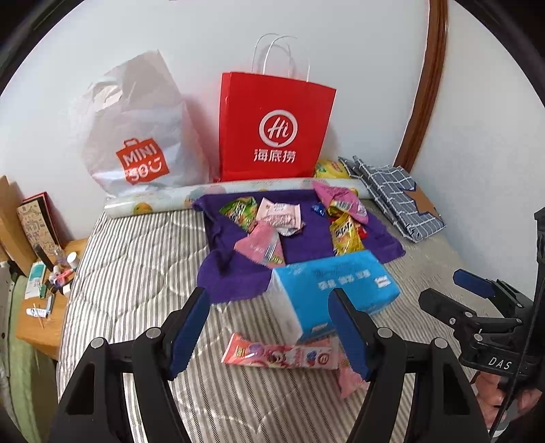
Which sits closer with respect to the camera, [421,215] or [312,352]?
[312,352]

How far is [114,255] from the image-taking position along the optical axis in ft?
0.919

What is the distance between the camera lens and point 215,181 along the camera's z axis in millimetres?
481

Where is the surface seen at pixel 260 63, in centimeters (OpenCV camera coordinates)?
(-2.0, -40.3, 36.4)

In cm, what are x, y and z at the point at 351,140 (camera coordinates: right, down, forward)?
(26.7, -31.0, 58.8)

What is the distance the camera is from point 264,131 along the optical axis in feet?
1.307

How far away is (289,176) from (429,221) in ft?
1.369

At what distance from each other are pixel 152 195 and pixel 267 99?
0.964 ft

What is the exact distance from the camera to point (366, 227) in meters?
0.405

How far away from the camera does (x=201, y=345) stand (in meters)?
0.207

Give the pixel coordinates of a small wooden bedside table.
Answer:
(41,334)

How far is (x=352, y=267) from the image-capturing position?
0.249 meters

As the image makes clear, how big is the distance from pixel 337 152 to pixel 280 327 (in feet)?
1.868

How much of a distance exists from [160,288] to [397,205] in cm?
52.5

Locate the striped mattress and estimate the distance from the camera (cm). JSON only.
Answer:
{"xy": [136, 259], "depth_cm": 28.6}

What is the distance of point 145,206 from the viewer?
34.7 cm

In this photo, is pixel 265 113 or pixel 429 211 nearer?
pixel 265 113

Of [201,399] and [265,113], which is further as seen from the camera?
[265,113]

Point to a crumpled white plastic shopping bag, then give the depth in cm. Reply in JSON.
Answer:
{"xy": [136, 130], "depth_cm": 26.7}

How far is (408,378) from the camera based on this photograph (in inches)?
7.17
